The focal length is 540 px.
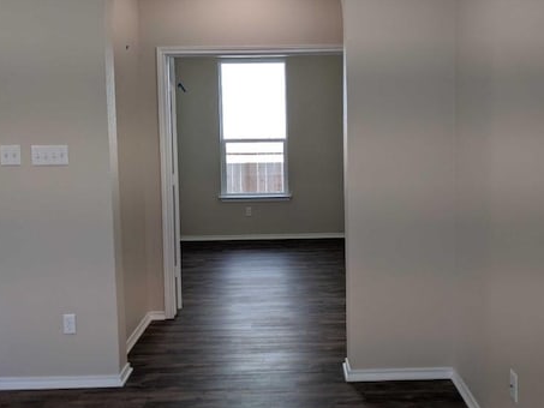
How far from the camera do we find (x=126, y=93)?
3774 mm

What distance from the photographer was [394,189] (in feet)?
9.69

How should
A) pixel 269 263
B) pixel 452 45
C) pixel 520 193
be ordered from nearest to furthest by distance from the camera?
pixel 520 193
pixel 452 45
pixel 269 263

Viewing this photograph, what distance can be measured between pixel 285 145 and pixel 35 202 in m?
4.39

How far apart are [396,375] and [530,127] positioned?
5.67 feet

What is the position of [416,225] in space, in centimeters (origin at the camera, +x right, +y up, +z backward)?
(81, -12, -297)

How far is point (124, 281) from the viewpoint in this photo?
3.61m

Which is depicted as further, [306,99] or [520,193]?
[306,99]

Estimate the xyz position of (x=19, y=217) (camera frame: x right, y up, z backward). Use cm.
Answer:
(-141, -7, -308)

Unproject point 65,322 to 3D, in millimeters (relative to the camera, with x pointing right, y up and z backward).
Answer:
(-1169, -667, -3151)

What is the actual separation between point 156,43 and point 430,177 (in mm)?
2295

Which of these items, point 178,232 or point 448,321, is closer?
point 448,321

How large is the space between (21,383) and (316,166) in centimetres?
470

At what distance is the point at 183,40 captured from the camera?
3971 mm

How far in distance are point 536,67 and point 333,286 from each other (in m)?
3.49

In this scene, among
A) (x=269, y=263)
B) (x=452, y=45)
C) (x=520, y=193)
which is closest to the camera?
(x=520, y=193)

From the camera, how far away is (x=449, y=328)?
3.05m

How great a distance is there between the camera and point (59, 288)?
123 inches

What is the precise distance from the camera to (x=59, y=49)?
9.70ft

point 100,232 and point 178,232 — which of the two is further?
point 178,232

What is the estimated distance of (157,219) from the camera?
13.8 feet

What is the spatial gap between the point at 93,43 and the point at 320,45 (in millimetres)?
1725

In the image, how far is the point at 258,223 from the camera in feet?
23.9
